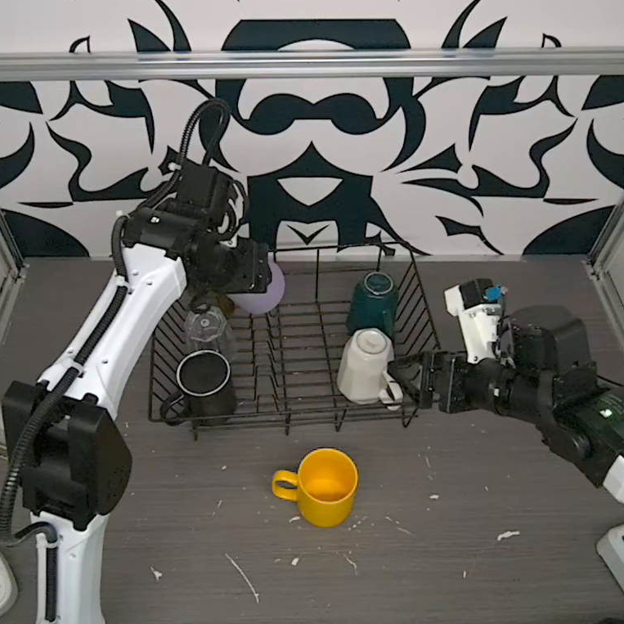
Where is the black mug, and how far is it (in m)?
(204, 395), 0.898 m
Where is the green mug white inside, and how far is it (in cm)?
(374, 304), 101.4 cm
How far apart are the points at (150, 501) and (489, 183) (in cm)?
81.0
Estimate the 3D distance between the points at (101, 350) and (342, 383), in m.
0.52
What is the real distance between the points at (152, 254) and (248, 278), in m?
0.20
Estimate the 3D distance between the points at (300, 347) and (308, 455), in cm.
25.9
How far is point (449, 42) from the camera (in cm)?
95.1
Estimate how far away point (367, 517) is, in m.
0.91
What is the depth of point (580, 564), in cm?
85.8
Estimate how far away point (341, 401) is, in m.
1.01
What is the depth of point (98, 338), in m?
0.56
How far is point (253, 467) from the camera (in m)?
0.96
